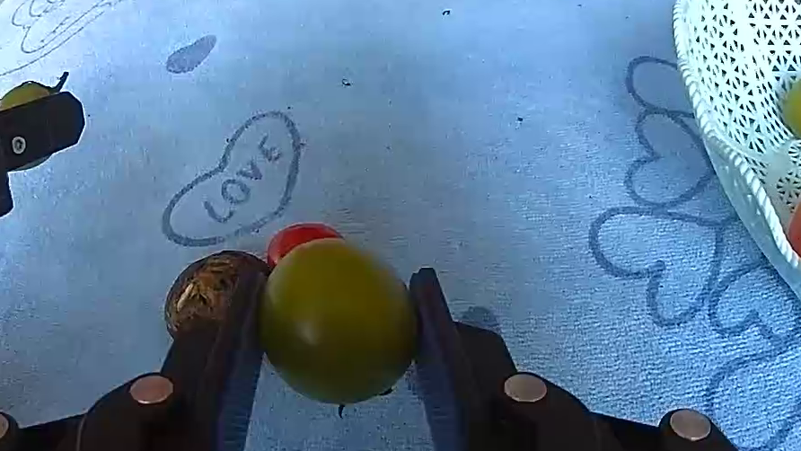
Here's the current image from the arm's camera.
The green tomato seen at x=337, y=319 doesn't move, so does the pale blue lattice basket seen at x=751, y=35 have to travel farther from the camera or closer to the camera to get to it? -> closer
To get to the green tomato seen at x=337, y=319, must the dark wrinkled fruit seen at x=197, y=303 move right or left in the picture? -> right
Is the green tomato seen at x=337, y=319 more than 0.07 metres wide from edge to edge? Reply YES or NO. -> NO
